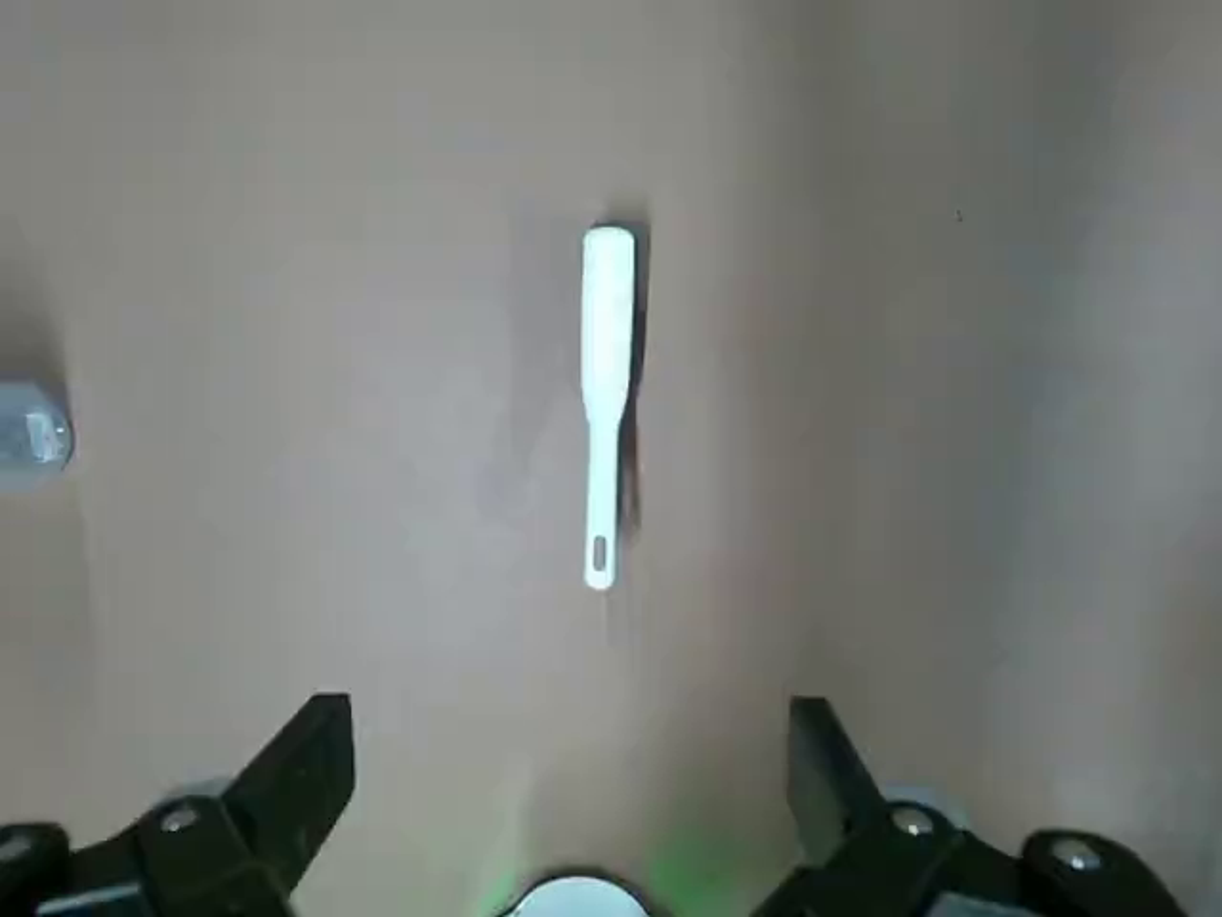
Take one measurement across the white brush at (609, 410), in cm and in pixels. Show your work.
Actual size ≈ 27.5 cm
Edges: (609, 226), (609, 587)
Size in pixels = 587 − 226 = 361 px
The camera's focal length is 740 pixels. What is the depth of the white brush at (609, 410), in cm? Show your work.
Depth = focal length × actual size ÷ size in pixels = 740 × 27.5 ÷ 361 = 56.4 cm
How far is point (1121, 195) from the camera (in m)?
0.589
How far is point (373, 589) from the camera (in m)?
0.669
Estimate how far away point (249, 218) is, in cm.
60.3
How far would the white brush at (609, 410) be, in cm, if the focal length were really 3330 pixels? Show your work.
Depth = focal length × actual size ÷ size in pixels = 3330 × 27.5 ÷ 361 = 253.7 cm
